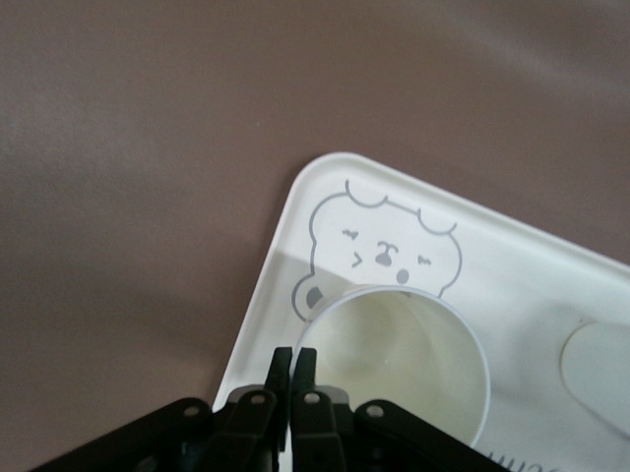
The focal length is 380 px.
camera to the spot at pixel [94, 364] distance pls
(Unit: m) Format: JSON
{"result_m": 0.211}
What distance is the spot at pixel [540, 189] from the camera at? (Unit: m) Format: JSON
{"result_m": 0.258}
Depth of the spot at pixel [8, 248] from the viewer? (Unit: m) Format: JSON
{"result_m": 0.204}
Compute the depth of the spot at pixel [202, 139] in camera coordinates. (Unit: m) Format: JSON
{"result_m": 0.220}
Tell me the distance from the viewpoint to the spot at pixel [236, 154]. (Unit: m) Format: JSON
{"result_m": 0.224}
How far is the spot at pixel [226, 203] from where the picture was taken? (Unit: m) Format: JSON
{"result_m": 0.223}
